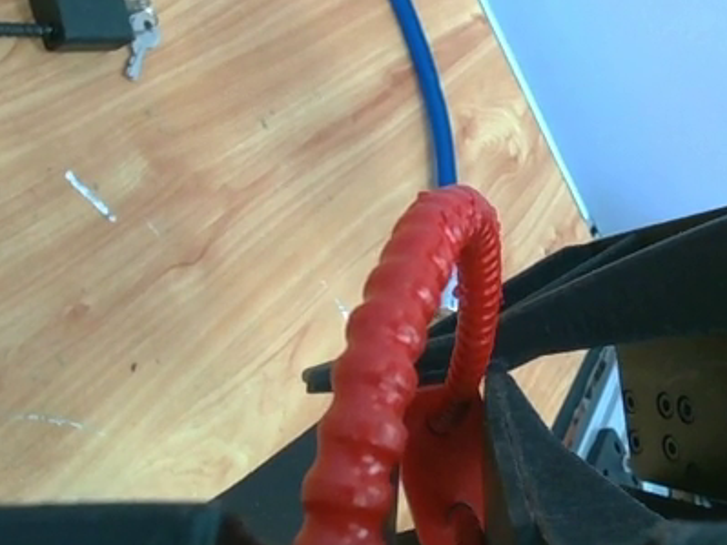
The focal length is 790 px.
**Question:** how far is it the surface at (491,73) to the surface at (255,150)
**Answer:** 25.7 centimetres

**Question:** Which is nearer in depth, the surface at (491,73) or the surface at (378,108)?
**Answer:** the surface at (378,108)

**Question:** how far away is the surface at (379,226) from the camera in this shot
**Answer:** 45.7 centimetres

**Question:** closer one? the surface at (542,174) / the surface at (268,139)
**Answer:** the surface at (268,139)

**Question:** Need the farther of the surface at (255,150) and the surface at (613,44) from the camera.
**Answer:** the surface at (613,44)

